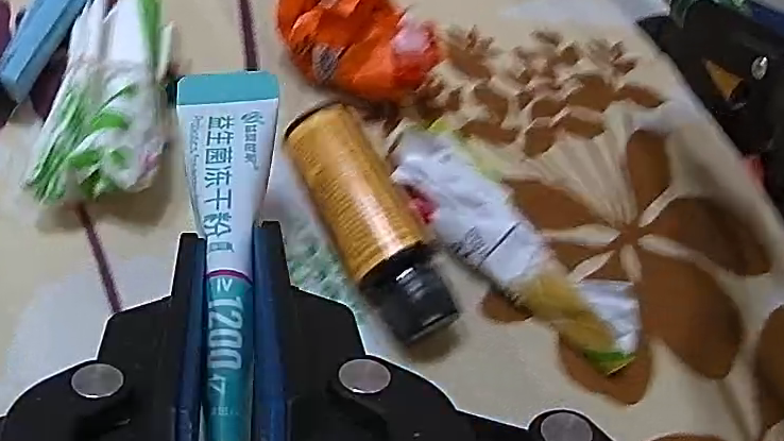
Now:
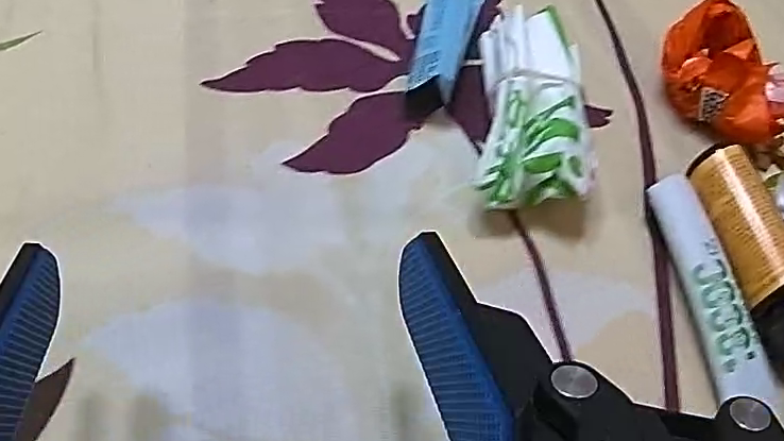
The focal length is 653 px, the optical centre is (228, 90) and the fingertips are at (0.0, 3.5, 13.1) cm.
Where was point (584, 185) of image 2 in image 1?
[134, 176]
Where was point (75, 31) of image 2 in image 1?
out of view
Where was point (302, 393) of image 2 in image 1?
out of view
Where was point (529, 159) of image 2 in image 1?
[74, 155]
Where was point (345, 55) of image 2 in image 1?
out of view
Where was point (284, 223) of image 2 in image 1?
out of view
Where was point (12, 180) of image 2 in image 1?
out of view
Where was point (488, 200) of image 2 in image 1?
[40, 197]
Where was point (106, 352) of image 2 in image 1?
out of view
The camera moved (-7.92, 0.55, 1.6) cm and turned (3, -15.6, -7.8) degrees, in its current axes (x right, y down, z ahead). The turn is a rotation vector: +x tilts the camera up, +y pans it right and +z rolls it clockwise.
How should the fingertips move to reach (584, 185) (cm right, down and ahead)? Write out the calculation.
Same point in image 1: (134, 176)
Lens distortion: too large to triangulate
Depth ≈ 15.6 cm
Right of the camera ≈ 9.6 cm
Down from the camera ≈ 2.6 cm
Offset = (right, down, depth) − fingertips = (9.6, 2.6, 15.6) − (0.0, 3.5, 13.1) = (9.6, -0.9, 2.5) cm
Would closing now pinch that exact spot? no
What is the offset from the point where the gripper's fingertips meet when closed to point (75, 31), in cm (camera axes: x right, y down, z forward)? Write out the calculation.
Same point in image 1: out of view, so can't triangulate
Depth ≈ 24.3 cm
Right of the camera = (x − centre x) × depth / focal length = (75 − 228) × 24.3 / 653 = -5.7 cm
Down from the camera = (y − centre y) × depth / focal length = (31 − 90) × 24.3 / 653 = -2.2 cm
Offset = (right, down, depth) − fingertips = (-5.7, -2.2, 24.3) − (0.0, 3.5, 13.1) = (-5.7, -5.7, 11.2) cm
Would closing now pinch that exact spot? no
